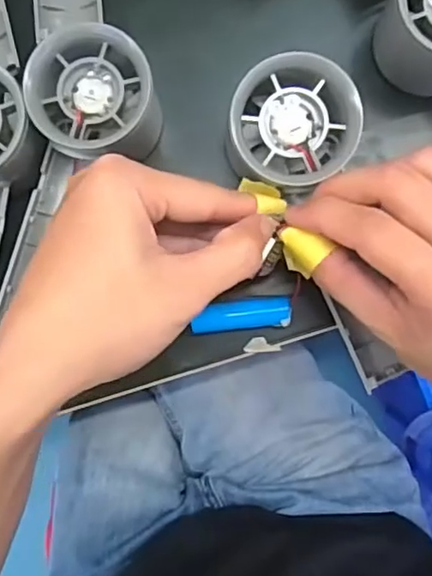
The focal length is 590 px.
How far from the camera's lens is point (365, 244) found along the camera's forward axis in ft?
0.742

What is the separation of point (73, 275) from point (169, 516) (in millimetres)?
303

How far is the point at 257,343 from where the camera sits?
312 mm

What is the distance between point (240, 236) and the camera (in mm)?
234

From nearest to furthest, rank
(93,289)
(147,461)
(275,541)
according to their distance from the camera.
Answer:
1. (93,289)
2. (275,541)
3. (147,461)

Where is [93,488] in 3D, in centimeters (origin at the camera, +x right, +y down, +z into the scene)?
(-9.4, 15.2, 45.9)

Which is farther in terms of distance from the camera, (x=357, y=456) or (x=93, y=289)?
(x=357, y=456)

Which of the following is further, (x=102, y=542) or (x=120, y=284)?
(x=102, y=542)

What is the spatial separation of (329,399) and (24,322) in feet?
1.097

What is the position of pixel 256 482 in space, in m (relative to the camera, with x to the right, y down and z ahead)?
(0.031, 0.149, 0.464)

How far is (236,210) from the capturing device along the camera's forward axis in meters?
0.248

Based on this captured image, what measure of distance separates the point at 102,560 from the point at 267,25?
383mm

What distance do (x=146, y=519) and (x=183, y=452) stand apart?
5.8cm

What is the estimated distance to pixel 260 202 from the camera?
26.3cm

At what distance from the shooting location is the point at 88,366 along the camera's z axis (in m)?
0.210

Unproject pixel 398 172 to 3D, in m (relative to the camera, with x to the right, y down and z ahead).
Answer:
(0.071, -0.045, 0.230)

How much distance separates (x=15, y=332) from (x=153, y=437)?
29.7 cm

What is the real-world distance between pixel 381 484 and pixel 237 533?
0.130 meters

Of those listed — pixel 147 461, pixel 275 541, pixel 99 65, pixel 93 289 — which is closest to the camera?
pixel 93 289

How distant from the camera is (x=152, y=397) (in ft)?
1.631

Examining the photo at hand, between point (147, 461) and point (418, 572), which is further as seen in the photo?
point (147, 461)

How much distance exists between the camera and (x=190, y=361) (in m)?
0.316

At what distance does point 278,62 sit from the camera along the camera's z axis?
25.2cm
